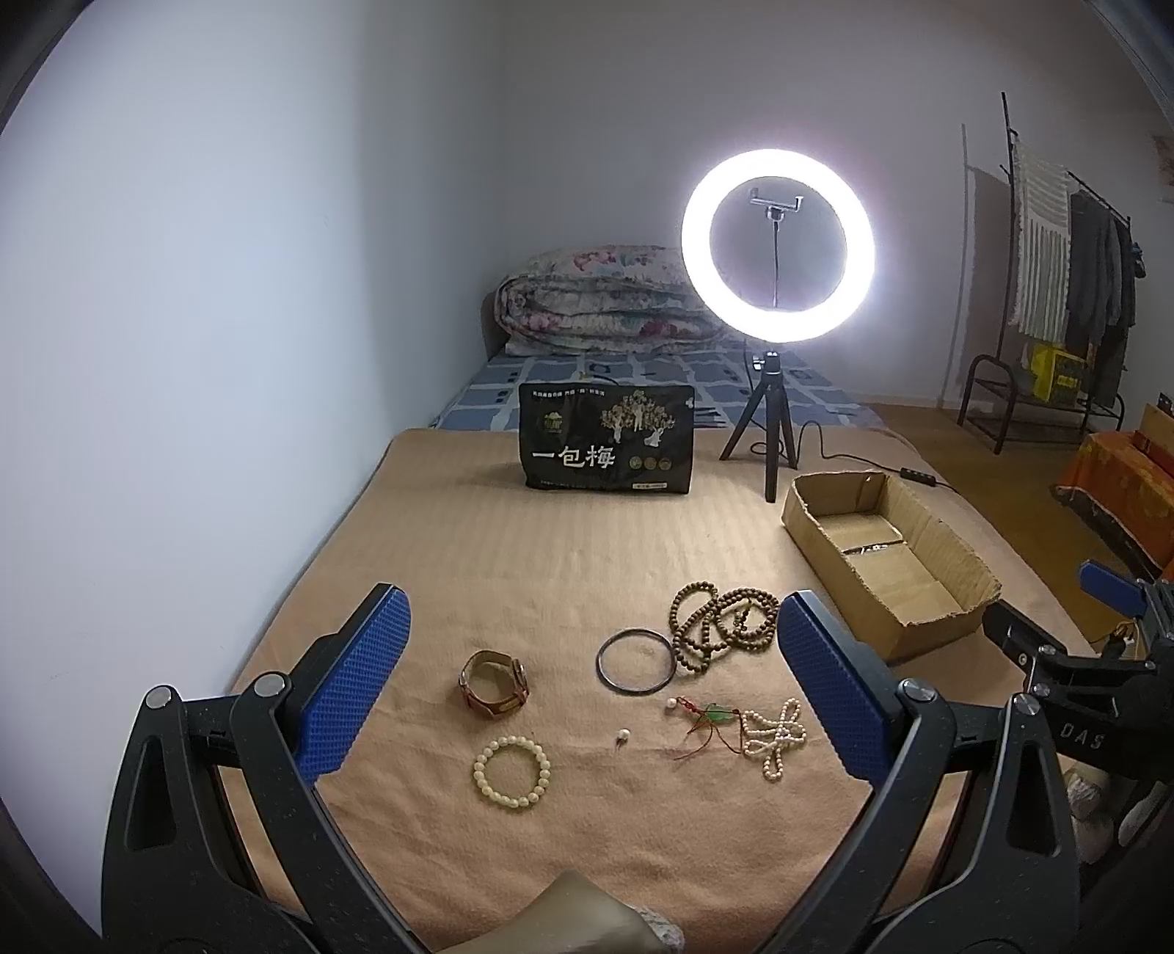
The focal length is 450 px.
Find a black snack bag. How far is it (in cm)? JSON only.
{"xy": [585, 435], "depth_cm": 60.1}
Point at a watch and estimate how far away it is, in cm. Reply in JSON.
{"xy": [491, 707], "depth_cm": 31.2}
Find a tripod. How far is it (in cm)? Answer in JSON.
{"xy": [768, 385], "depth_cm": 58.7}
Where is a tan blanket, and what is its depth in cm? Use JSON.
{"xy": [499, 564], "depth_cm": 48.5}
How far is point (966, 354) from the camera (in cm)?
169.9
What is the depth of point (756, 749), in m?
0.278
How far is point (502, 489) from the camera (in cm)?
63.0
